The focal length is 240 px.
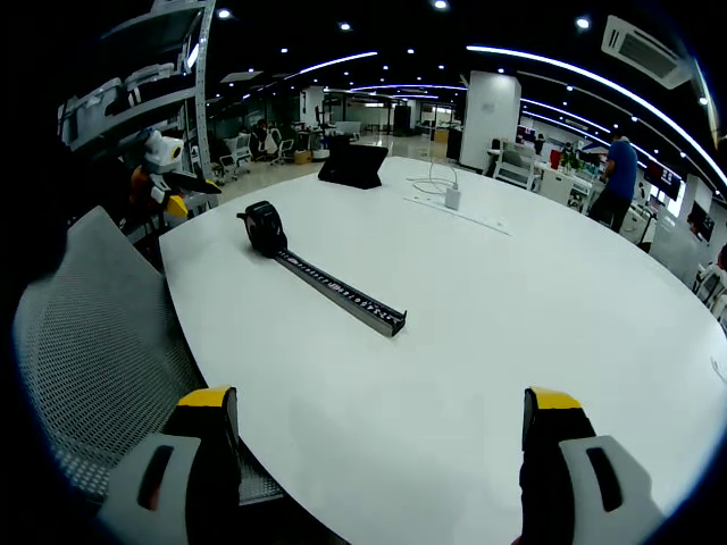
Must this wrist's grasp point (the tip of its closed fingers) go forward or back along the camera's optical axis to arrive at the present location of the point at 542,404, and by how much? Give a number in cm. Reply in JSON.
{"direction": "back", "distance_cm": 5.0}

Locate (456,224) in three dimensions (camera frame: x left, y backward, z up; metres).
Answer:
(-0.184, -0.507, 0.123)

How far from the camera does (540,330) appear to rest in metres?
0.264

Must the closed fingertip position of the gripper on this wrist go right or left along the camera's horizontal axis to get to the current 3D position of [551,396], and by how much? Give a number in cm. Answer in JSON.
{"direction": "right", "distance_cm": 7.8}

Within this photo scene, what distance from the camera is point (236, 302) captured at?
0.977ft

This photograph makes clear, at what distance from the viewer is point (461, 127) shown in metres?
4.798

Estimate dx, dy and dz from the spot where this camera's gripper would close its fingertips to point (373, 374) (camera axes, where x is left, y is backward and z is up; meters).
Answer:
(0.004, -0.101, -0.032)

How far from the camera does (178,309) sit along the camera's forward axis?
0.279m

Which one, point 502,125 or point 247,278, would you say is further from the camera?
point 502,125

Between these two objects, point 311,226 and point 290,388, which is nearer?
point 290,388

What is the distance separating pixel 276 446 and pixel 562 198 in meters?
3.611

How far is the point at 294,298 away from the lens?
0.309m

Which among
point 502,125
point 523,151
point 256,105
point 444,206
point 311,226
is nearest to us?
point 311,226

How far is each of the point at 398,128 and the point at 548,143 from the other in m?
3.988

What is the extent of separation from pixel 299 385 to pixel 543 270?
1.468ft

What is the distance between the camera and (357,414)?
19.1 cm

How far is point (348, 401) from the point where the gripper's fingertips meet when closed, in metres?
0.095

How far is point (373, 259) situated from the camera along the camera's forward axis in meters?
0.386

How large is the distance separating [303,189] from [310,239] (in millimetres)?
349

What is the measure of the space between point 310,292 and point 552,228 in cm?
67.0

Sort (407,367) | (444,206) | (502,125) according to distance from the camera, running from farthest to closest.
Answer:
1. (502,125)
2. (444,206)
3. (407,367)

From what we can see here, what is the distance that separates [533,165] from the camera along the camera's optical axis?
7.319 feet

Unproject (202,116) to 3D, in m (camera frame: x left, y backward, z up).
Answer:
(0.791, -0.711, 0.756)

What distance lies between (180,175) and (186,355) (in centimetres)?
36.1

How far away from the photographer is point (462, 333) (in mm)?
267

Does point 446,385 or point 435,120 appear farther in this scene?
point 435,120

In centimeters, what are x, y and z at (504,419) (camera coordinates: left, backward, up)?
(-12.7, -17.8, -13.5)
